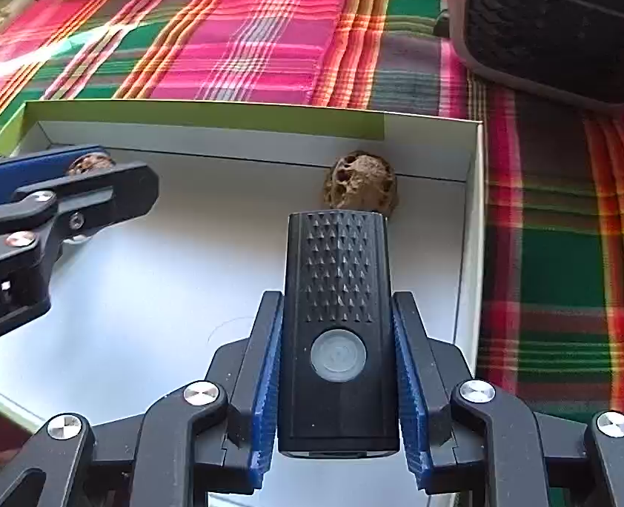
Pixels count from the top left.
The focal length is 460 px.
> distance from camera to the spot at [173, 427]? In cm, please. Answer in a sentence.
From the viewpoint of this photo, the spot at [173, 427] is 7.3 cm away.
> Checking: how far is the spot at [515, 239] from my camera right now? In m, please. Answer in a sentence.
In this image, the depth of the spot at [515, 239] is roughly 0.172 m.
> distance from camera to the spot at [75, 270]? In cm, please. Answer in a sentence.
The spot at [75, 270] sits 19.2 cm from the camera.
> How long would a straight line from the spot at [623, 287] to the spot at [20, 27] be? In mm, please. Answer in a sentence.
The distance separating the spot at [623, 287] and the spot at [20, 27] is roughly 548 mm.
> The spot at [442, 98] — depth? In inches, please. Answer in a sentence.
The spot at [442, 98] appears at a camera distance of 8.6 in.
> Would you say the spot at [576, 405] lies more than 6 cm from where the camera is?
yes
